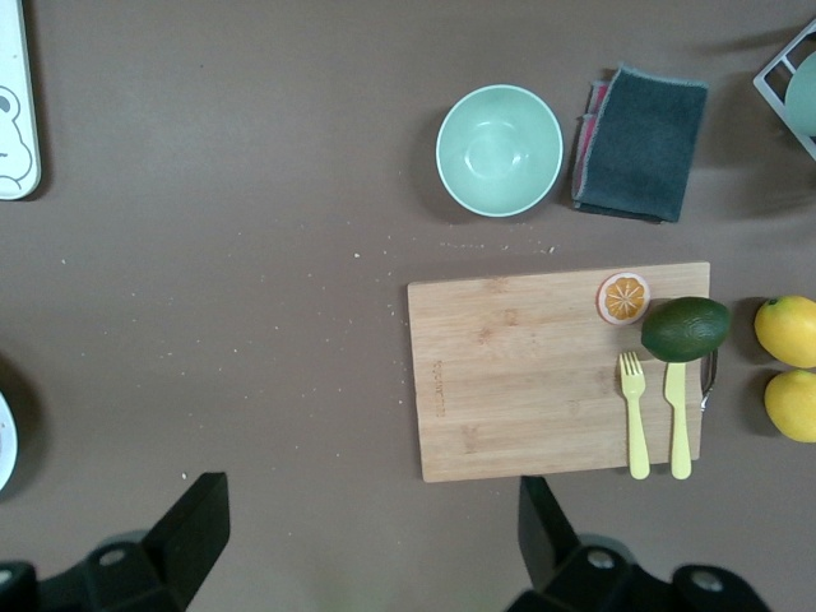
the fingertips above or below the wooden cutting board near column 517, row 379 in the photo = below
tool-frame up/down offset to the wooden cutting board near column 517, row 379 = down by 7 centimeters
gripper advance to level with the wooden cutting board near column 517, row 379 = 39 centimeters
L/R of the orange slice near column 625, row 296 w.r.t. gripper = right
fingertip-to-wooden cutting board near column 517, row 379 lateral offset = right by 13 centimeters
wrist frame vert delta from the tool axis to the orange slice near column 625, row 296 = up by 3 centimeters
